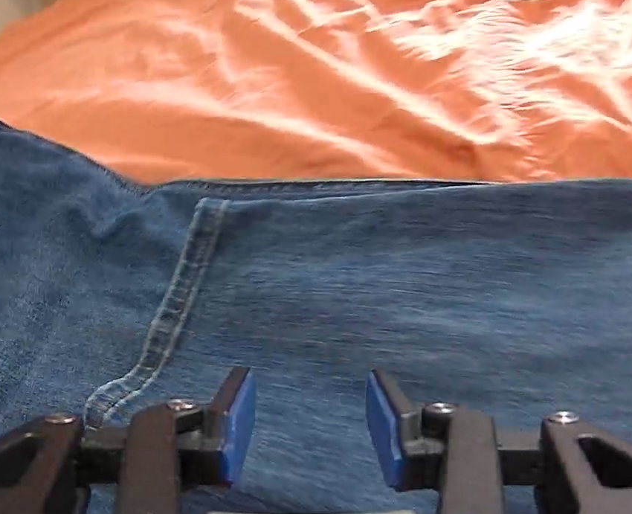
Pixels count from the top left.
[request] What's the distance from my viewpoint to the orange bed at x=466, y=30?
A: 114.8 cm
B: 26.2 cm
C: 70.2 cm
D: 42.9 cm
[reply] D
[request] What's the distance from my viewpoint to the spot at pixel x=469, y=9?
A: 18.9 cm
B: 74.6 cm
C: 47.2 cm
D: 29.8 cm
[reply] C
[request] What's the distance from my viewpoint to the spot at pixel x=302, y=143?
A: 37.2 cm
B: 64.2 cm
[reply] A
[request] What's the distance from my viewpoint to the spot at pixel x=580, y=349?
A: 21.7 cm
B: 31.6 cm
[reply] A
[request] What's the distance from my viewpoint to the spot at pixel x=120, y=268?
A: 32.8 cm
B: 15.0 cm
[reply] A
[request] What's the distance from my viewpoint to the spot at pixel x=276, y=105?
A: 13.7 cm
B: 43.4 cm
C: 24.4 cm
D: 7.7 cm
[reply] B
